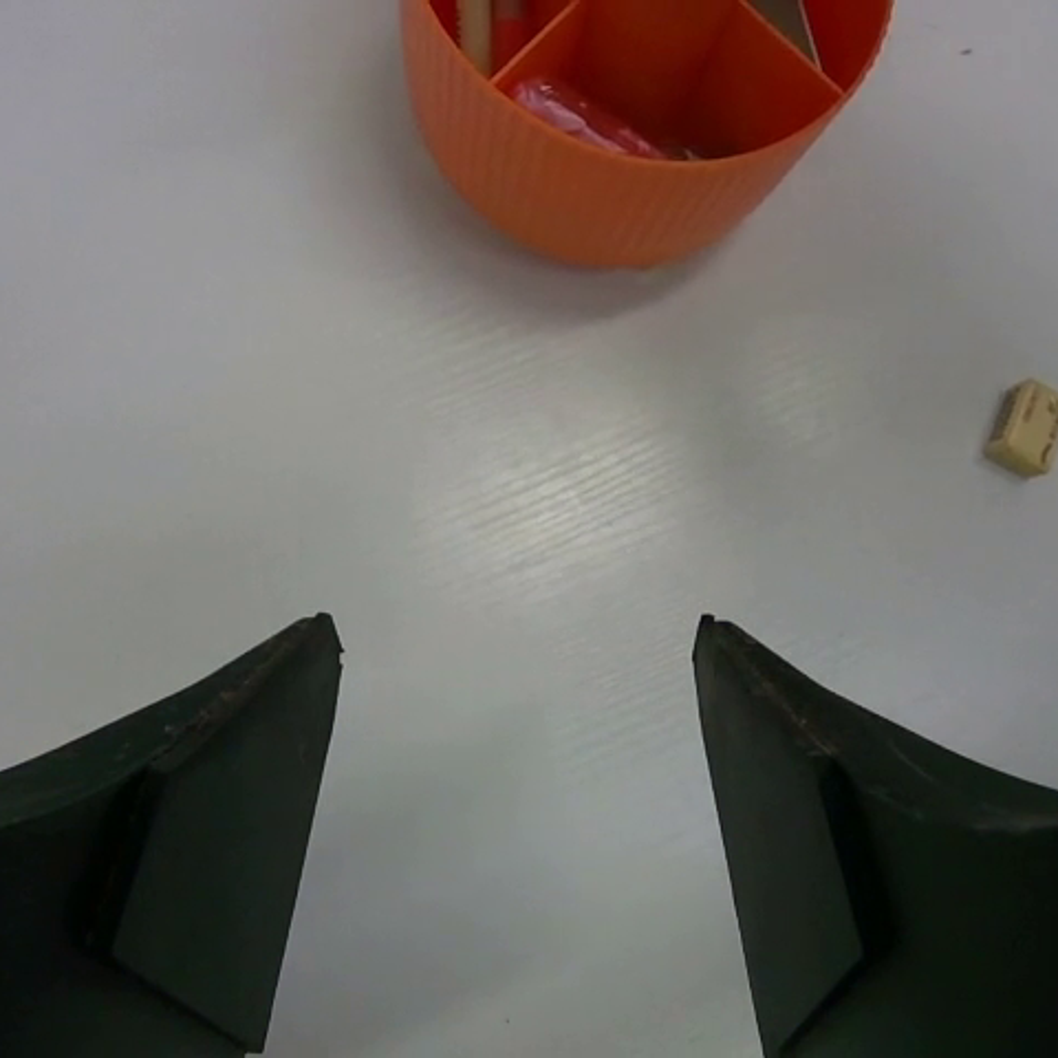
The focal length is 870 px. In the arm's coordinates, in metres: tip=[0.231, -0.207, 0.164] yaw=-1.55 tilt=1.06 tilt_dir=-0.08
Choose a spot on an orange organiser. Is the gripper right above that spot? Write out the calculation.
Orange organiser: at (644, 155)
Going straight down, the gripper lands at: (456, 665)
Gap right in the image ≈ 0.051 m
Gap up in the image ≈ 0.151 m
Image right, in the arm's axes = (cos(yaw), sin(yaw)) = (cos(-1.55), sin(-1.55)) = (0.021, -1.000)
Image up, in the arm's axes = (-sin(yaw), cos(yaw)) = (1.000, 0.021)
Move = gap right × image right + gap up × image up = 0.051 × (0.021, -1.000) + 0.151 × (1.000, 0.021) = (0.152, -0.048) m
Target = tip + move = (0.231, -0.207) + (0.152, -0.048) = (0.383, -0.255) m
Distance to move = √(0.152² + (-0.048)²) = 0.159 m
Lined up (within 0.02 m)? 0.159 ≥ 0.02, so no
